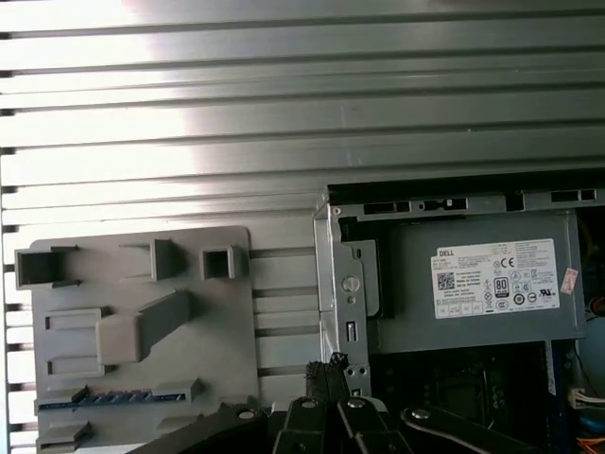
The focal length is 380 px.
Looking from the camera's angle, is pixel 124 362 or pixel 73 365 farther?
pixel 73 365

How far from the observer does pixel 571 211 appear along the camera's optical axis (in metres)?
0.227

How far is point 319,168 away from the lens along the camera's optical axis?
0.384 m

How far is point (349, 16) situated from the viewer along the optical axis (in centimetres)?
38.9

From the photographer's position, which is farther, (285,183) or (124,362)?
(285,183)

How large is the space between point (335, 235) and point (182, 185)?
0.224m

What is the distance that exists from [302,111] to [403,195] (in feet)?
0.680

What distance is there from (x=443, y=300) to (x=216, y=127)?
0.911 feet

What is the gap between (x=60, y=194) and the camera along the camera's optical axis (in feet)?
1.244

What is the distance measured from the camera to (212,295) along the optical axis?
1.219 ft

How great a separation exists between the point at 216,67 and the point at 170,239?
0.183m

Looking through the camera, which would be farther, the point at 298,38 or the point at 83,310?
the point at 298,38

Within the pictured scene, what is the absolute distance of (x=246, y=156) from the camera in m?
0.383

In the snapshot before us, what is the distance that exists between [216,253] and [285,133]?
14.0cm

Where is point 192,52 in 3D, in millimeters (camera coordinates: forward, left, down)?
(385, 113, -186)

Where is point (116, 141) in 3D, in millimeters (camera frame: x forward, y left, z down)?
(381, 189, -93)

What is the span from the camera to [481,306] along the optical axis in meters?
0.225

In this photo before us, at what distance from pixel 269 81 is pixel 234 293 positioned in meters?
0.219

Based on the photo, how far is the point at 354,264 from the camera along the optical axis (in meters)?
0.211

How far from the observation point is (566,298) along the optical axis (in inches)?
8.92

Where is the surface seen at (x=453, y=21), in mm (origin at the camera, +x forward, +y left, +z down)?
(392, -161, -223)
